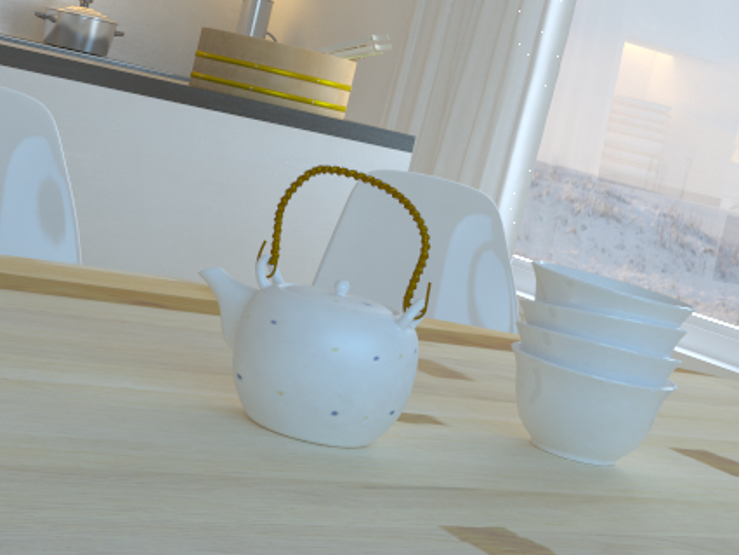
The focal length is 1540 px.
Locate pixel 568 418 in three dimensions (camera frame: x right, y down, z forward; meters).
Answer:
(0.17, 0.12, 1.35)

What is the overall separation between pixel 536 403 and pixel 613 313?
106mm

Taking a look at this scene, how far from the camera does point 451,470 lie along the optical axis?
1.22 meters

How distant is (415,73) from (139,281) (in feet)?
11.1

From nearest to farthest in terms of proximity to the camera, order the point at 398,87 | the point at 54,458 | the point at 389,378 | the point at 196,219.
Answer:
the point at 54,458 < the point at 389,378 < the point at 196,219 < the point at 398,87

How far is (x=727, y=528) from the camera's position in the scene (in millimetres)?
1259

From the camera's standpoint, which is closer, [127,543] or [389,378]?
[127,543]

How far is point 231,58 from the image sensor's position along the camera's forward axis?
3.43 m

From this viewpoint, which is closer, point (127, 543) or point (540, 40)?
point (127, 543)

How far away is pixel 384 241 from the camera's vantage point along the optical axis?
258 centimetres

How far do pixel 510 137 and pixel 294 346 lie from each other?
3.57 meters

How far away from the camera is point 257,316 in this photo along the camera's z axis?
3.93 feet

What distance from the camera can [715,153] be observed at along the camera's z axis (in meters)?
4.29

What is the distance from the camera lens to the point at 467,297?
2.62 meters

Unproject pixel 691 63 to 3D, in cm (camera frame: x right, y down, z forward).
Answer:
(92, -61, 439)

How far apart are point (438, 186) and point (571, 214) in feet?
7.03

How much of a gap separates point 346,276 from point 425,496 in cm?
143

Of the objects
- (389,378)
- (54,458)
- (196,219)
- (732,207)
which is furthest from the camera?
(732,207)

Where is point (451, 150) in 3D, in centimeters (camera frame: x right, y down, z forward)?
(26, -40, 484)

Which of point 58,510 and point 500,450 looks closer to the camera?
point 58,510

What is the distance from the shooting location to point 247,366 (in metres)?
1.20

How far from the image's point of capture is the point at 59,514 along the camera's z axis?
0.88 metres

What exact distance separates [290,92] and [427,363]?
1790 mm
